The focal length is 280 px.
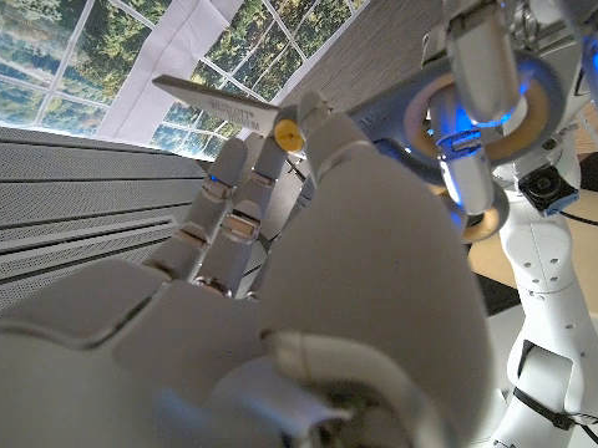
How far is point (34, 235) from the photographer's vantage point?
3.723 ft

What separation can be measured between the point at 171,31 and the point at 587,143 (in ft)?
2.739

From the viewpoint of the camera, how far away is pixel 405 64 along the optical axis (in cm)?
166.8

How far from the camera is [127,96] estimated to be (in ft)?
2.114

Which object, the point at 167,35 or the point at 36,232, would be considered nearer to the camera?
the point at 167,35

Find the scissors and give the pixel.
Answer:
[219,100]

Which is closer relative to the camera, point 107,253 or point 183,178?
point 107,253

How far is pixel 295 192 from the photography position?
6.941 ft

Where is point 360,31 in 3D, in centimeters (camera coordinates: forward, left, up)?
(164.8, -35.8, 103.0)

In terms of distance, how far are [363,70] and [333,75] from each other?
0.597 ft

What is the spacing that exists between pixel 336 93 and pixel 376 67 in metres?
0.266

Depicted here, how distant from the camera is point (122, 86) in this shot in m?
0.618

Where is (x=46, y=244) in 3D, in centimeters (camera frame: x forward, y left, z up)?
(115.7, 106.3, -8.2)

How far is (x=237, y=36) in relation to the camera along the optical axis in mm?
731

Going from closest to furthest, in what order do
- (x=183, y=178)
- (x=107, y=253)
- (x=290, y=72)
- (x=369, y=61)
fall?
(x=290, y=72) < (x=107, y=253) < (x=369, y=61) < (x=183, y=178)

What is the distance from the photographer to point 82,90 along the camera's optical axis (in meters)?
0.565

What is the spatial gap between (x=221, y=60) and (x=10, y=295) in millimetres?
1080

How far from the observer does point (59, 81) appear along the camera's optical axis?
524 millimetres
